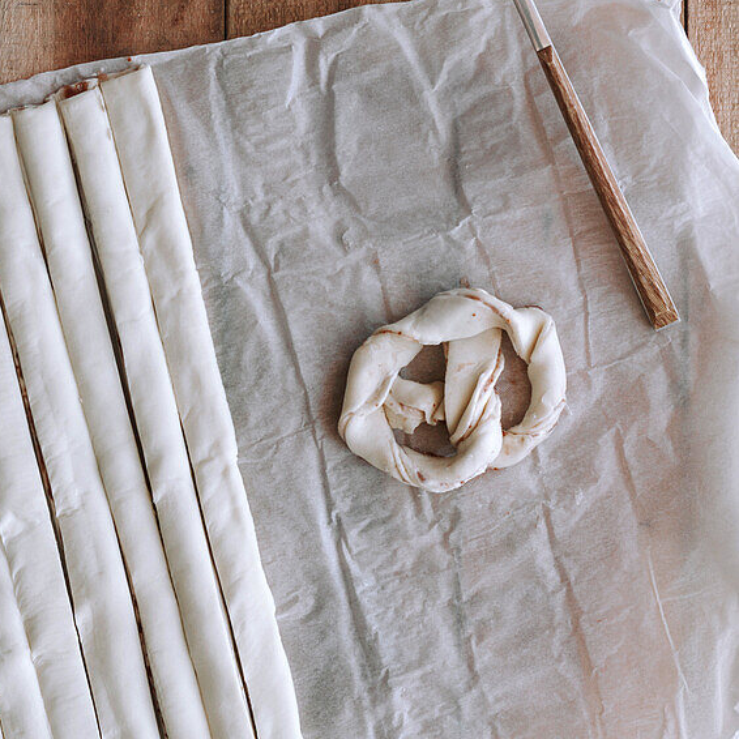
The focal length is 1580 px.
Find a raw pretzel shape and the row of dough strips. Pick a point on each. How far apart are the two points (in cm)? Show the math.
Raw pretzel shape: pixel (457, 388), depth ≈ 61.3 cm
Row of dough strips: pixel (73, 507), depth ≈ 60.3 cm
Offset in the image plane ≈ 15.4 cm
Depth offset = 61.3 − 60.3 = 1.0 cm
Total distance = √(offset in the image plane² + depth offset²) = √(15.4² + 1.0²) = 15.4 cm
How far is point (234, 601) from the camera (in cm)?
60.3
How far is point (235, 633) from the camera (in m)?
0.602
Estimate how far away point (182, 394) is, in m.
0.608
